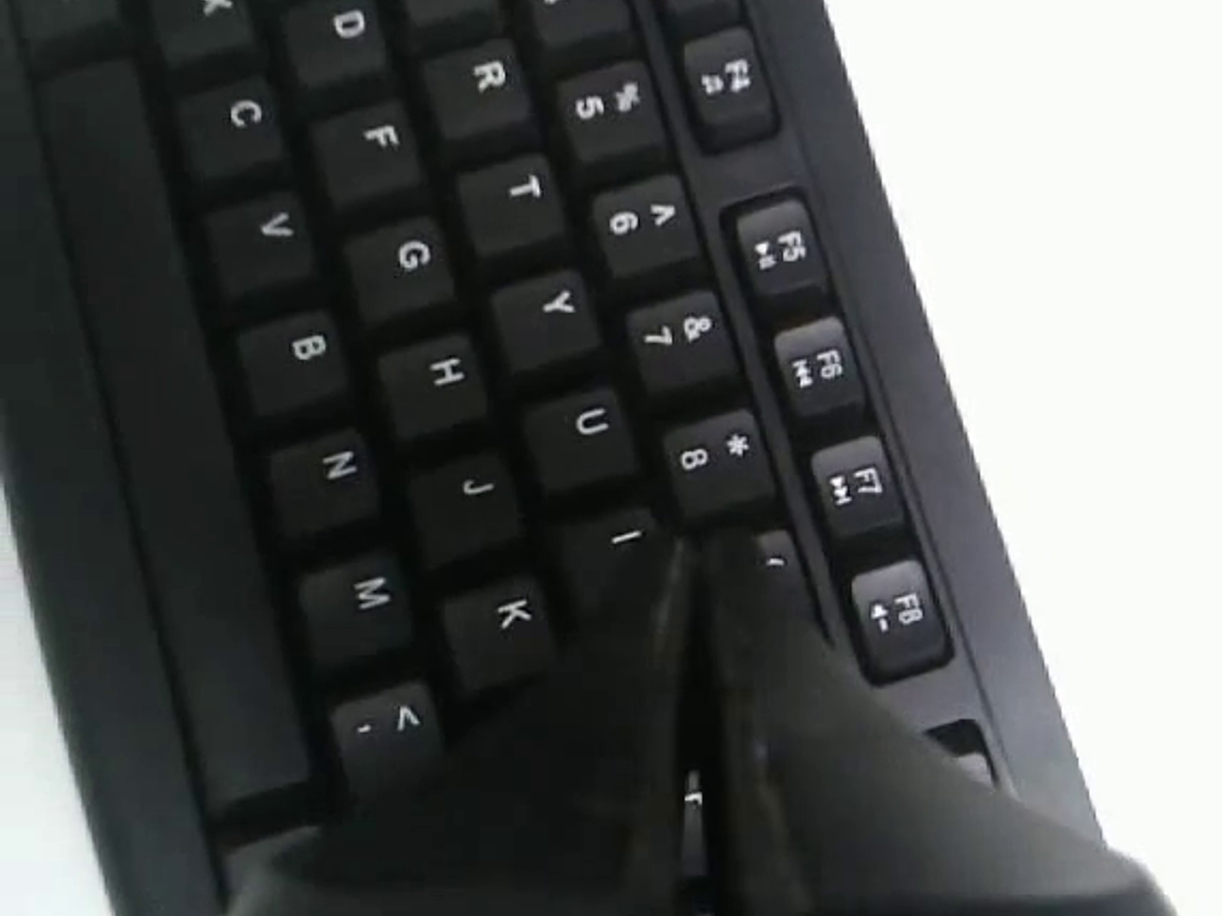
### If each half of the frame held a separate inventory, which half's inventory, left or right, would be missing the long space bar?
right

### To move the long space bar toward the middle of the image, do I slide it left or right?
right

